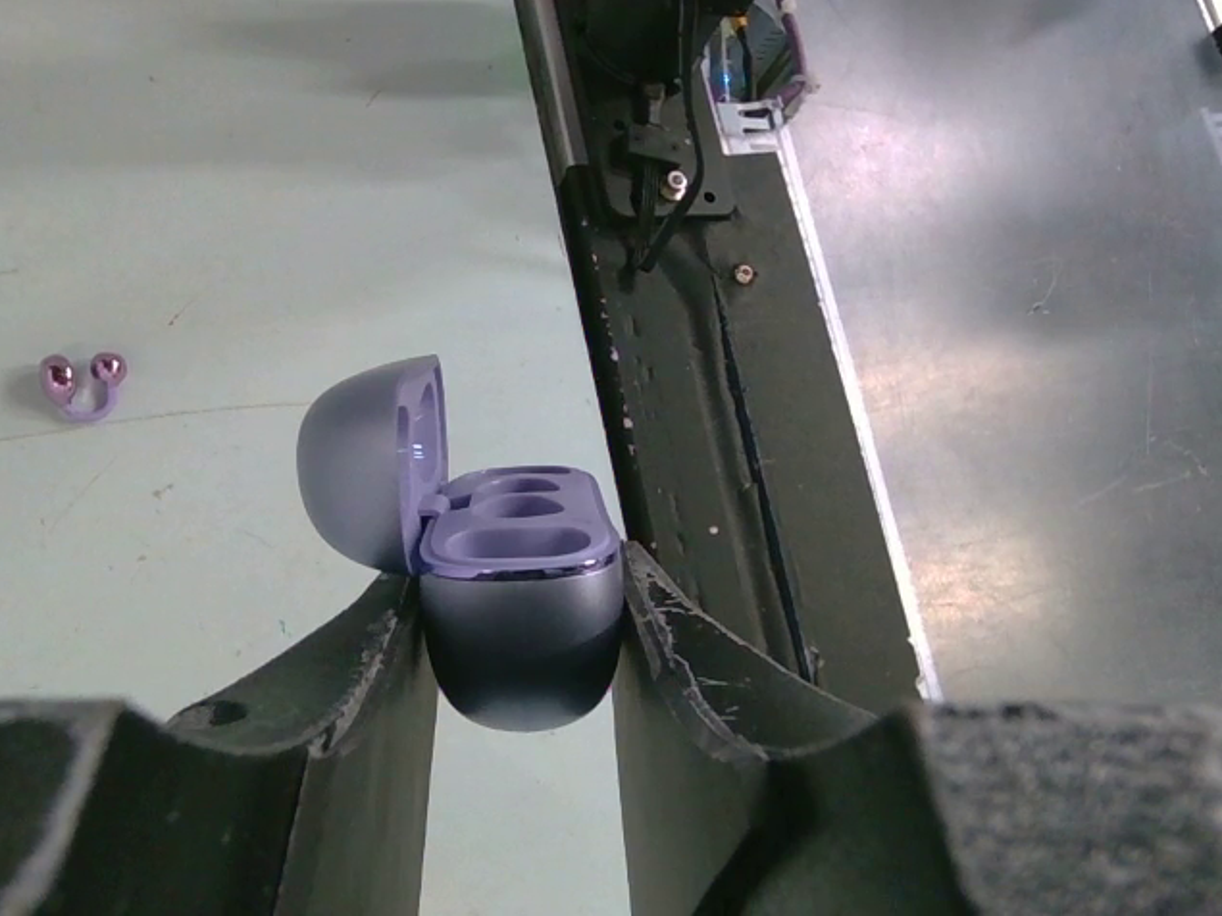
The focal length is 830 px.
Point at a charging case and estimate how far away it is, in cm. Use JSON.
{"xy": [503, 535], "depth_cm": 11.0}
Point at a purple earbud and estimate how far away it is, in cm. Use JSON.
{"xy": [106, 366], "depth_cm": 31.4}
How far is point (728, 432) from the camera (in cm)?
38.5
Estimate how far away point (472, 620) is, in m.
0.101
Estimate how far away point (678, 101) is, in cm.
41.4
